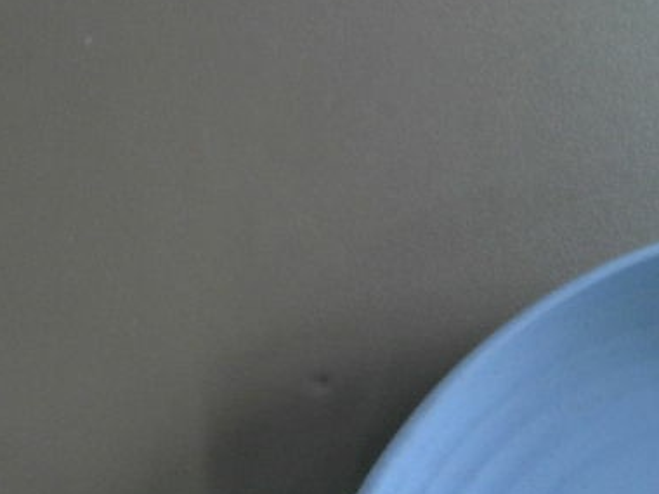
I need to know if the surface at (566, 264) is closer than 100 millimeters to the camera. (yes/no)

No.

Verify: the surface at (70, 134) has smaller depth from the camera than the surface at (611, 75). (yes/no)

Yes.

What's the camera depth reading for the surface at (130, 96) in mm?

171 millimeters.

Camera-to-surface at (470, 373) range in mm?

165 millimeters.

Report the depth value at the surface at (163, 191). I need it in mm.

172 millimeters.

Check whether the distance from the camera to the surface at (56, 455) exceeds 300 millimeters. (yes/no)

No.

